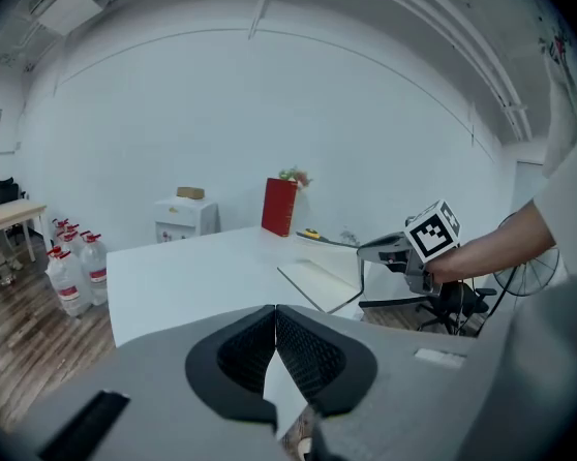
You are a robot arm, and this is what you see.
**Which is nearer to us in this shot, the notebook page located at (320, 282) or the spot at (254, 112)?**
The notebook page located at (320, 282).

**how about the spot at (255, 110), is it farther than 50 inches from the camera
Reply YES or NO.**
NO.

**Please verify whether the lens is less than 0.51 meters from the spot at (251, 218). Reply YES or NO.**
NO.

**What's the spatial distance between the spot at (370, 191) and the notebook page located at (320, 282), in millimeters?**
951 millimeters.

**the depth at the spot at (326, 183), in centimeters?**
104.1 centimeters.

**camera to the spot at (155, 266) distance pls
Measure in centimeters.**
34.7 centimeters.

